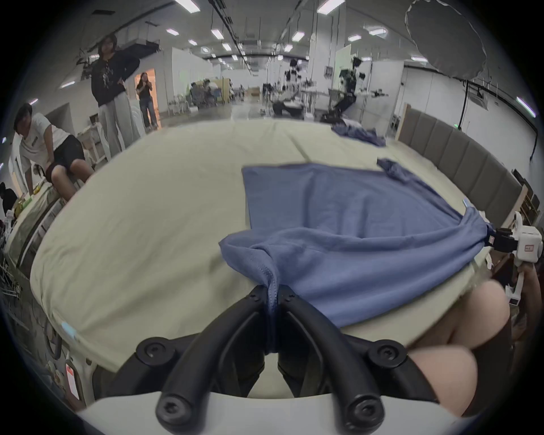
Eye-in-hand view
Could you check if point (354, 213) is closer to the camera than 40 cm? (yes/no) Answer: Yes.
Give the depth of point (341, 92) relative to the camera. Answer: Roughly 202.7 cm from the viewpoint.
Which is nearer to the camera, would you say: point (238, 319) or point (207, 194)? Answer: Closer: point (238, 319)
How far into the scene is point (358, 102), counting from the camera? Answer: 274.4 cm, roughly.
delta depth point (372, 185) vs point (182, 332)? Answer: Roughly 21.7 cm farther from the camera.
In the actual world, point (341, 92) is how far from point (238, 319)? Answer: Estimated: 317.1 cm.
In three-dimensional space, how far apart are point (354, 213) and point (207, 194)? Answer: Looks like 27.7 cm.
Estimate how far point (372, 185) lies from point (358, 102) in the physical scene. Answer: Just about 394.9 cm.
